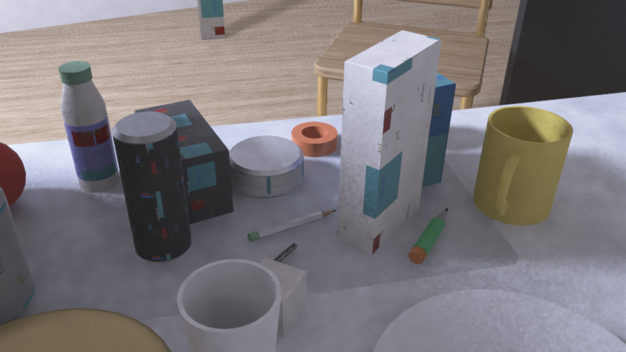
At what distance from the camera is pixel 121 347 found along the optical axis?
0.444m

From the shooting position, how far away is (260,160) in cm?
63.3

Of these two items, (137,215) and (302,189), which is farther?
(302,189)

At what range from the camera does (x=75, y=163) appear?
24.64 inches

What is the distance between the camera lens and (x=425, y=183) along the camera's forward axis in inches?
25.67

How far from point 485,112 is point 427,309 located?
0.423 metres

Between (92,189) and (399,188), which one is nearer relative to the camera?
(399,188)

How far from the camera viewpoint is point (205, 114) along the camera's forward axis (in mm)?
2313

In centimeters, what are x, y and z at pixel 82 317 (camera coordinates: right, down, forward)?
(-18.2, 11.2, 46.1)

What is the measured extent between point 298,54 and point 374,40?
1.202 metres

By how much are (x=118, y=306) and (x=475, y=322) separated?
298mm

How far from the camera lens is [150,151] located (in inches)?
18.76

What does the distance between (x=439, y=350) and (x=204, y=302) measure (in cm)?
18.6

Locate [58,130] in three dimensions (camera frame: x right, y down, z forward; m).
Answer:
(-0.954, -0.171, 2.188)

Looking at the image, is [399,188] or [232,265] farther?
[399,188]

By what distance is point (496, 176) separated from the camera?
1.914 feet

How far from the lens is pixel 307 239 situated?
576 millimetres

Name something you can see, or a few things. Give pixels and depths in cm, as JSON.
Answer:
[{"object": "bottle", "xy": [87, 129], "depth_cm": 59.8}, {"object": "box", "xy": [385, 136], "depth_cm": 49.1}, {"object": "marker", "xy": [427, 238], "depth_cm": 55.5}]
